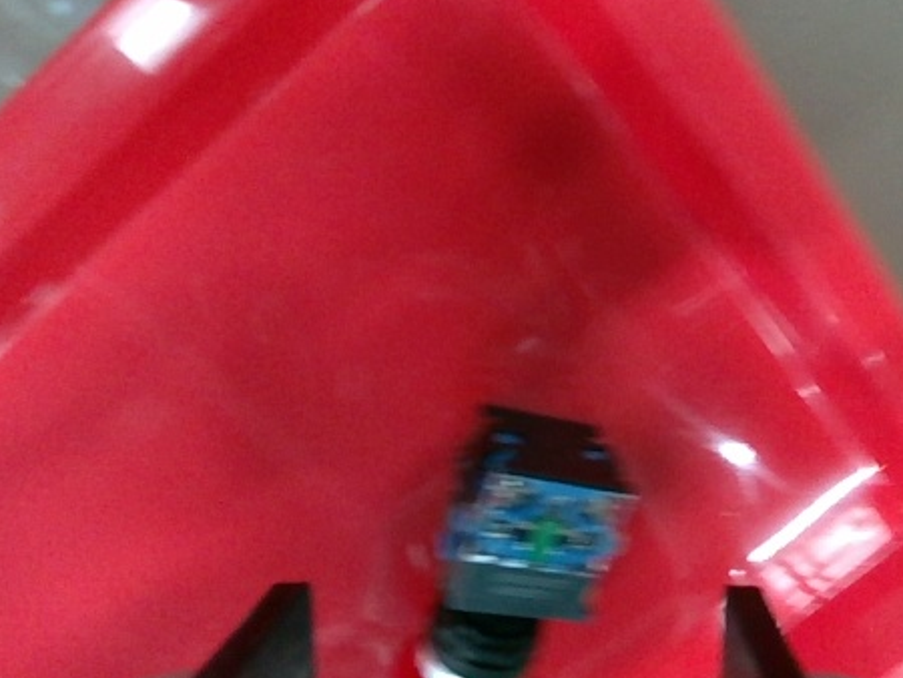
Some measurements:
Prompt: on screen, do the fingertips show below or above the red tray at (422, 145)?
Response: below

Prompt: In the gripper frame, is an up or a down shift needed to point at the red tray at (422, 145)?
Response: up

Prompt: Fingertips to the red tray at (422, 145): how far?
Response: 10.1 cm

